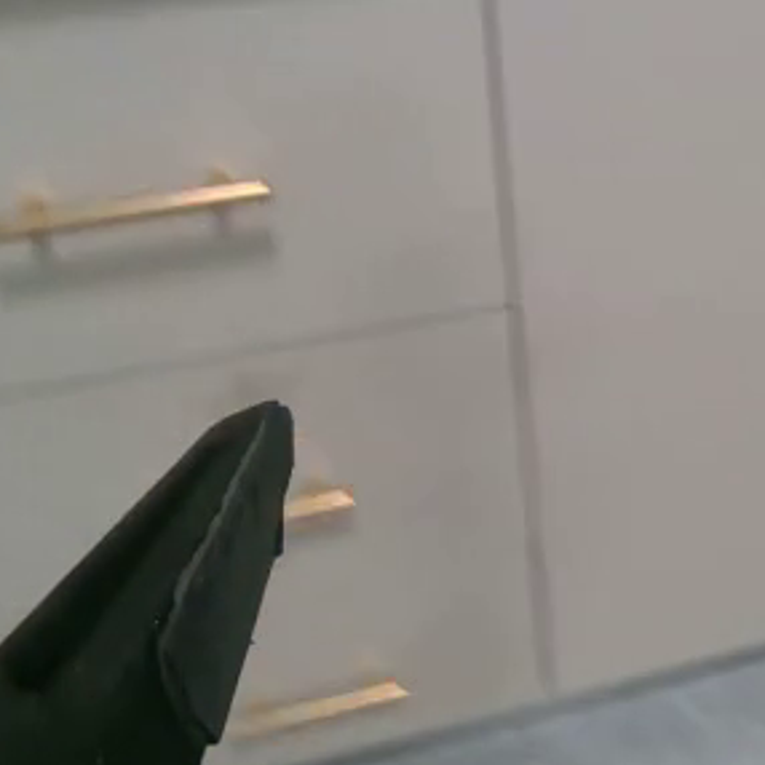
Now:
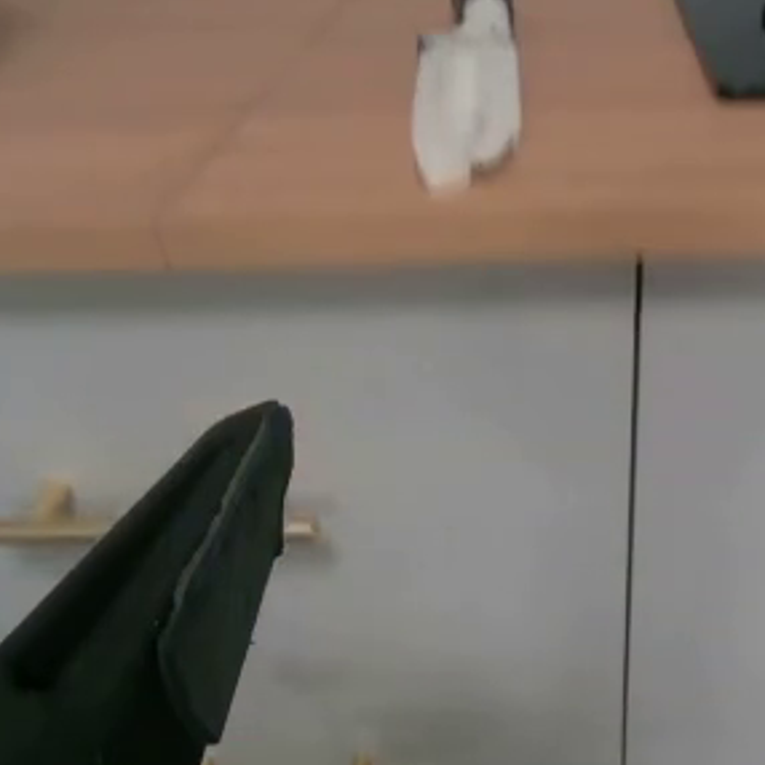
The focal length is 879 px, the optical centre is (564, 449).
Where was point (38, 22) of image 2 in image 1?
out of view
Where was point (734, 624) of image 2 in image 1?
[609, 309]
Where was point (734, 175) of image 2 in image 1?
out of view
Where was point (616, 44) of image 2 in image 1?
out of view
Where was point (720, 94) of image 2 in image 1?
out of view
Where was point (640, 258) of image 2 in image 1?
out of view
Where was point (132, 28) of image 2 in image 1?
out of view
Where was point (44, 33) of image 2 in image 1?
out of view
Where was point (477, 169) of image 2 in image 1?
out of view
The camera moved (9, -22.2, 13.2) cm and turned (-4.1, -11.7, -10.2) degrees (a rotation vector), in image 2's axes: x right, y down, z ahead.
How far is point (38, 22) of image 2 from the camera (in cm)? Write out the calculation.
Same point in image 1: out of view, so can't triangulate
Estimated depth ≈ 47.3 cm
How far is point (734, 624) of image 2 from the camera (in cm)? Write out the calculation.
Same point in image 1: (609, 309)
Lens distortion: small
With the camera's turn undone = (609, 309) rotated by (4.1, 11.7, 10.2) degrees = (826, 265)
Shift in y = 265 − 624 = -359 px
Pixels from centre = 265 − 449 = -184 px
Depth = (focal length × move down − pixels from centre × move ahead) ÷ shift = (879 × (-22.2) − (-184) × 13.2) ÷ (-359) = (-19513.8 − (-2428.8)) ÷ (-359) = -17085 ÷ (-359) = 47.6 cm
